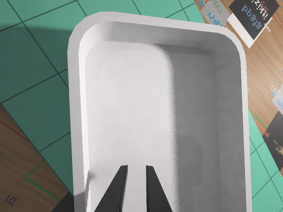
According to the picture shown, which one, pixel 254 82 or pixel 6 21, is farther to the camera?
pixel 254 82

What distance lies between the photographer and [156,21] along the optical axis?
11.0 cm

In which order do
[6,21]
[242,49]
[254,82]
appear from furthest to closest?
1. [254,82]
2. [242,49]
3. [6,21]

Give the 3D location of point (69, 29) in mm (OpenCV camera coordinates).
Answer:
(-65, -69, 124)

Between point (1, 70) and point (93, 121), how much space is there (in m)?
0.083

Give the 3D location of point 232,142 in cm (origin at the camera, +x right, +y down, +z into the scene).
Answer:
(9.6, 3.8, 14.4)

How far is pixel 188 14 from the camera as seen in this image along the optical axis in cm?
15.6

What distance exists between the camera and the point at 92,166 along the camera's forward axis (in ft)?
0.412

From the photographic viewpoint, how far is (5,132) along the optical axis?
4.48 inches

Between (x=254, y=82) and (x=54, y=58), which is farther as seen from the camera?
(x=254, y=82)

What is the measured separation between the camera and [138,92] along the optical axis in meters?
0.137

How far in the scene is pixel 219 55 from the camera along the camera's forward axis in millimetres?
150

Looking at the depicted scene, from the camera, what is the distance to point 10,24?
113 mm

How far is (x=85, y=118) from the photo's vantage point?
0.117 m

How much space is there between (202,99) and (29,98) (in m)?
0.169

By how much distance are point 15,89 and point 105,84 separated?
73 millimetres

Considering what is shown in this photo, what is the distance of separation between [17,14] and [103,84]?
0.292 feet

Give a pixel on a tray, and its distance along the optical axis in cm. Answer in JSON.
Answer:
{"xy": [159, 112], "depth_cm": 14.3}
